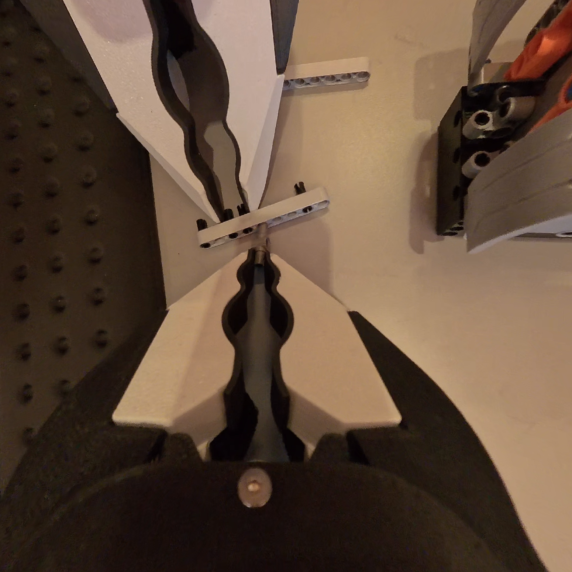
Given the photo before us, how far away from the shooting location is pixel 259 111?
114 millimetres

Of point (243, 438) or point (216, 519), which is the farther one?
point (243, 438)

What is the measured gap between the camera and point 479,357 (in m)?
0.140

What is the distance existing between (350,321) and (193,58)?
185mm

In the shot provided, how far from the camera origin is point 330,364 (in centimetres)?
7.8

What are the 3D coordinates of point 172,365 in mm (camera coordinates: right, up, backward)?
(-29, -20, -74)

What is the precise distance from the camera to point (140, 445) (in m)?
0.057

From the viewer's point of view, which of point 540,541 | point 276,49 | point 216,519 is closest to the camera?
point 216,519

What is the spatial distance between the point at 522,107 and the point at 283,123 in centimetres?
10.2

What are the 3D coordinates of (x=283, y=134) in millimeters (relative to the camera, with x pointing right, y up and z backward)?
(-2, 83, -162)

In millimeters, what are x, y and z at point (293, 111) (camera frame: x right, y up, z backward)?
(3, 96, -163)

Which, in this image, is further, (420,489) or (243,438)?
(243,438)

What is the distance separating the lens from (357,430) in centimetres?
6.5

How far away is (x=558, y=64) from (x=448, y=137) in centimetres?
4.0

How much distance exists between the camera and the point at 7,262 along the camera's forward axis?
0.500 ft

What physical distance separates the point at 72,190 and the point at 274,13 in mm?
131

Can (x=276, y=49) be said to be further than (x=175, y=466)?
Yes

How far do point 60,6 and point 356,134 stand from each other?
12.9 cm

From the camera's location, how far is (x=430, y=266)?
0.480 ft

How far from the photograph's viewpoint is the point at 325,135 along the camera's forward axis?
0.522 feet

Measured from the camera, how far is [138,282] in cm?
14.9

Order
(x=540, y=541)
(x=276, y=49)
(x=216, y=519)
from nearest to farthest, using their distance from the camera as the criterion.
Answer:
(x=216, y=519), (x=276, y=49), (x=540, y=541)

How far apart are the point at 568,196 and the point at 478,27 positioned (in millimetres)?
80
